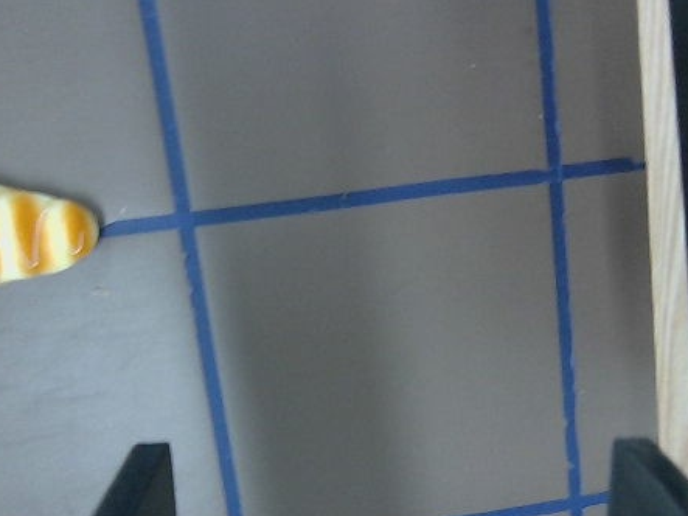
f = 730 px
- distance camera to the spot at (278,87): 0.436 m
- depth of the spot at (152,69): 0.424 m
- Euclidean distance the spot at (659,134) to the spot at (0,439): 0.413 m
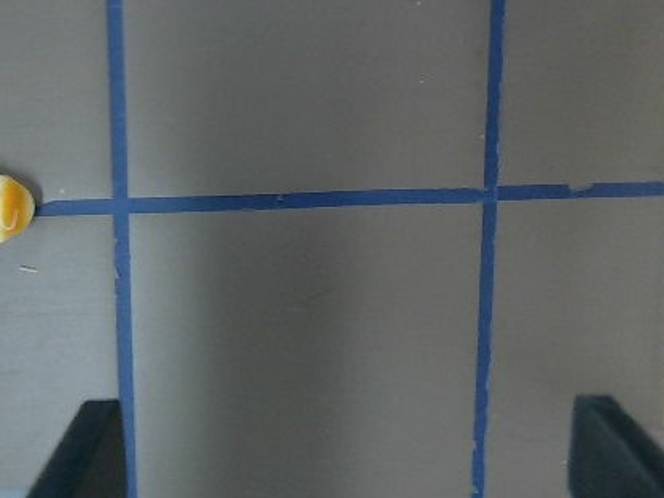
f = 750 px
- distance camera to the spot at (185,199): 0.459 m
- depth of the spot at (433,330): 0.499 m
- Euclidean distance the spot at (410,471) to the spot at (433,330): 0.100 m
